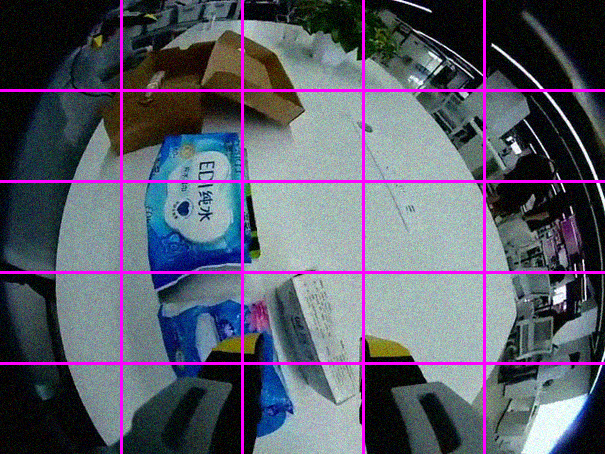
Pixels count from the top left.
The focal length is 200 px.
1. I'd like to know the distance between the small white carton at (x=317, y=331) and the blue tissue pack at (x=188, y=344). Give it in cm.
Around 9.9 cm.
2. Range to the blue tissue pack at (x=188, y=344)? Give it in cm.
Around 11.2 cm.
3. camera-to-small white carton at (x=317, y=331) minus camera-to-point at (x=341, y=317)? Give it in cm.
Around -7.6 cm.
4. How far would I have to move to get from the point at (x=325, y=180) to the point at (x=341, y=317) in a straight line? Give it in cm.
Around 18.9 cm.
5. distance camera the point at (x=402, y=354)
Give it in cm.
Around 7.7 cm.
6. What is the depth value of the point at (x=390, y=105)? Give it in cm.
Around 51.6 cm.
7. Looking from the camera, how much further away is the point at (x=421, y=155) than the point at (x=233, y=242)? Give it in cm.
Around 26.7 cm.
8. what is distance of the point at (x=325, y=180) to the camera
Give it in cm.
Around 28.2 cm.
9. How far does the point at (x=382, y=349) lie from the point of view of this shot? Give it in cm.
Around 8.3 cm.
